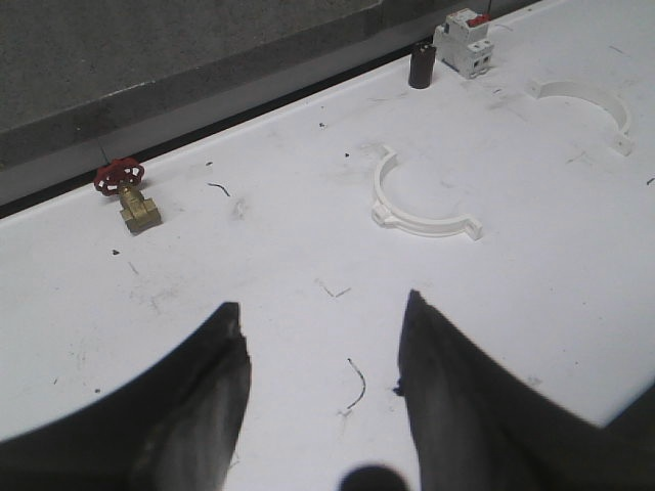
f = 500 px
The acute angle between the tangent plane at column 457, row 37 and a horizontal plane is 88 degrees.
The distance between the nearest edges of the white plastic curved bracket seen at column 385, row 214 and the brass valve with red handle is 213 mm.
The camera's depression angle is 52 degrees.
